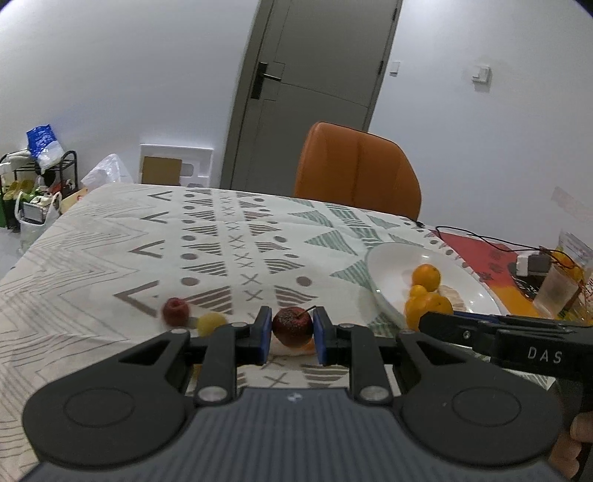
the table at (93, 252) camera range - 25 cm.
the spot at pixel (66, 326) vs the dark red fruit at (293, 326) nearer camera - The dark red fruit at (293, 326).
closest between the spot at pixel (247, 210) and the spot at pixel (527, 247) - The spot at pixel (247, 210).
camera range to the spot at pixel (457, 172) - 103 cm.
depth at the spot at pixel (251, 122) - 151 cm.
